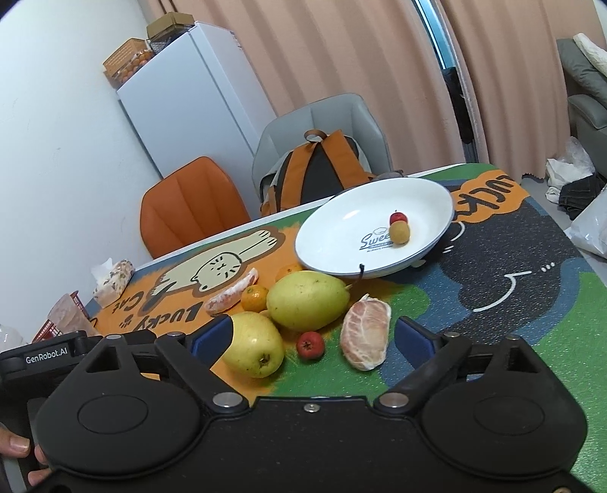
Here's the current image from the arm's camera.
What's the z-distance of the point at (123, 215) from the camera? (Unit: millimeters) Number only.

986

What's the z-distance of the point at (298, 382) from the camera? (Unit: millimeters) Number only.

238

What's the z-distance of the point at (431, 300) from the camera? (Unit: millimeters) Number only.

251

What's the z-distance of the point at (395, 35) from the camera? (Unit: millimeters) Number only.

1084

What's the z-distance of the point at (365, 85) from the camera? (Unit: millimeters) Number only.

1283

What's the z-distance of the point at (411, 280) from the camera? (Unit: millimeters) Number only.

283

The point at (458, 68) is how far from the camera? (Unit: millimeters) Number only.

1107

